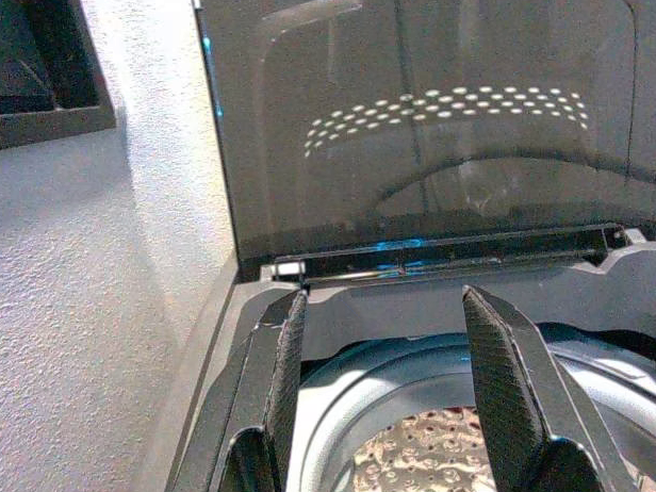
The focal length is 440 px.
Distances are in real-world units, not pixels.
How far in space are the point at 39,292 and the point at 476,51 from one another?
44.1 cm

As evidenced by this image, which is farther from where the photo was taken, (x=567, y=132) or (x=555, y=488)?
(x=567, y=132)

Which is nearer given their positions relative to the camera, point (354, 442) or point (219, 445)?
point (219, 445)

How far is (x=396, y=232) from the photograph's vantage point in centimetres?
45.6

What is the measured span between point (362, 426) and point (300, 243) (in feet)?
0.70

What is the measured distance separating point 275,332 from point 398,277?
0.35 meters

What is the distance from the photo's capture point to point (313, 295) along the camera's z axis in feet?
1.37

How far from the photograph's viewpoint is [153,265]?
618 millimetres

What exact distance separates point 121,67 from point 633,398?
687mm

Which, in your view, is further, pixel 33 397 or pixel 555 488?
pixel 33 397

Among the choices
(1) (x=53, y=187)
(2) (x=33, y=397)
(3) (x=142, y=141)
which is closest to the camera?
(2) (x=33, y=397)

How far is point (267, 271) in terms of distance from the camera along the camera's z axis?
431 millimetres

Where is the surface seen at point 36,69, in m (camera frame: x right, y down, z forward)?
(-0.286, -0.173, 0.427)

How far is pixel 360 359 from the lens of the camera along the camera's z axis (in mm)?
478

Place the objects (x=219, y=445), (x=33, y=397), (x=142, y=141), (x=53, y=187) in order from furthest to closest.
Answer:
(x=142, y=141) → (x=53, y=187) → (x=33, y=397) → (x=219, y=445)

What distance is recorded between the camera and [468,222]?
454 millimetres

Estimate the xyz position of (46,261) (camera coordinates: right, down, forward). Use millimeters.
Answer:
(-253, 14, 388)

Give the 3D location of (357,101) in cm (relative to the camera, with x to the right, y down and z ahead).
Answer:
(2.7, -13.5, 40.5)

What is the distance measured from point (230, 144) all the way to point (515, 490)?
39.0 cm

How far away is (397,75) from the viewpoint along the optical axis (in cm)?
39.7

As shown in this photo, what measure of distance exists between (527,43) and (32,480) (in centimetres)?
55.0

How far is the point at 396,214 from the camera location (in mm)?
449

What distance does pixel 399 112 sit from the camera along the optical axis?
0.41m
